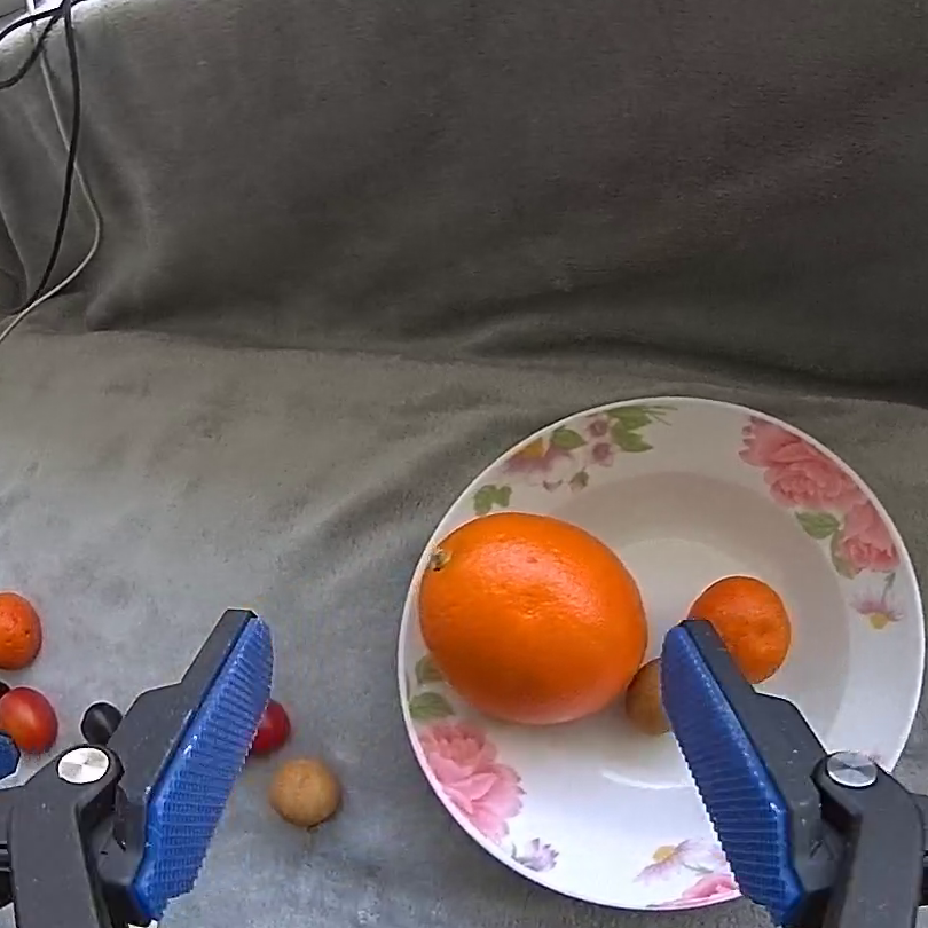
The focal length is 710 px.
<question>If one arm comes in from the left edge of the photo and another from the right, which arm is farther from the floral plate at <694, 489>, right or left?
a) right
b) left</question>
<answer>b) left</answer>
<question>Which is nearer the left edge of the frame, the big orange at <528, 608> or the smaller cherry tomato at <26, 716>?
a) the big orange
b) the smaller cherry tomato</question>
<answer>b) the smaller cherry tomato</answer>
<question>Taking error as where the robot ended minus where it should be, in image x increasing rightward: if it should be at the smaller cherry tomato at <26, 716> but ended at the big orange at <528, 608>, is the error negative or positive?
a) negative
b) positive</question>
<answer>b) positive</answer>
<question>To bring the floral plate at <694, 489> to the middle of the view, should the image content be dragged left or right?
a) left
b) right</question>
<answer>a) left</answer>
